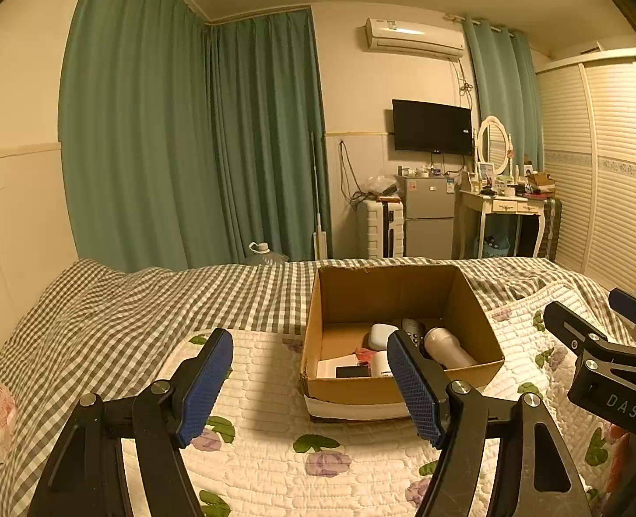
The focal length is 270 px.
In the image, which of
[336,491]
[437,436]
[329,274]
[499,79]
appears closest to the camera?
[437,436]

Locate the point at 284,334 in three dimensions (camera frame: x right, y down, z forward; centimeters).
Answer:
(-5.1, 11.7, 40.1)

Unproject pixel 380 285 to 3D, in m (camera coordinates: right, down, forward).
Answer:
(0.093, 0.040, 0.393)

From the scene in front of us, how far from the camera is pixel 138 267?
1.109 m

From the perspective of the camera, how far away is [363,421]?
27.8 cm

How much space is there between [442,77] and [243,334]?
2.505m

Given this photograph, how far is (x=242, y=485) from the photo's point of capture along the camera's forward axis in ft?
0.615

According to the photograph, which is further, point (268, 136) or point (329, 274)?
point (268, 136)

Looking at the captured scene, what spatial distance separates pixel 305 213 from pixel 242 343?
195.9 centimetres

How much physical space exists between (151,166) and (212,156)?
3.103 feet

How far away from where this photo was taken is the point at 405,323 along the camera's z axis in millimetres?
387

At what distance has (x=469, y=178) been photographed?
1.874 metres

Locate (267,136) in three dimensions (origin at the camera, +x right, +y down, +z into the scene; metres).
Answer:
(-0.412, -1.020, 2.062)

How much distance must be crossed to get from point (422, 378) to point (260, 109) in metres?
2.343

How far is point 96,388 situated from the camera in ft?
0.742

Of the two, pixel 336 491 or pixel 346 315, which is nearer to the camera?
pixel 336 491

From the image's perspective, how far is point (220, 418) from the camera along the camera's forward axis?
0.264 meters

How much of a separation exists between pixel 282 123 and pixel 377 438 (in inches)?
87.70

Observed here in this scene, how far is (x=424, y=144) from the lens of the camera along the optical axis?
1.941m

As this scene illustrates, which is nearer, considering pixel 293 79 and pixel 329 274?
pixel 329 274

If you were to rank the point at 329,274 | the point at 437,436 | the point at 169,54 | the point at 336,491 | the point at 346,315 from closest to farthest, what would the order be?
the point at 437,436 → the point at 336,491 → the point at 329,274 → the point at 346,315 → the point at 169,54

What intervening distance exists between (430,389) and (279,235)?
2307 mm

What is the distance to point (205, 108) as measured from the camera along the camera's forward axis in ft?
5.980
